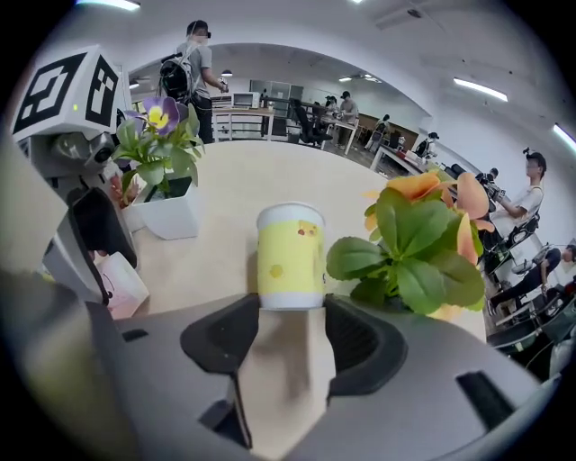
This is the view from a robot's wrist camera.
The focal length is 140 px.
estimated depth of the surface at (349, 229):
23 cm.
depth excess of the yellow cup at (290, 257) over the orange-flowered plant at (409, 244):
4 cm.
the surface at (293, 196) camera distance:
26 cm.
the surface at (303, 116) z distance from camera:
209 cm.
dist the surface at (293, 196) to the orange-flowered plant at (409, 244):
22 cm.
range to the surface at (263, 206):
23 cm.
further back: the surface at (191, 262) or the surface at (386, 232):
The surface at (191, 262).
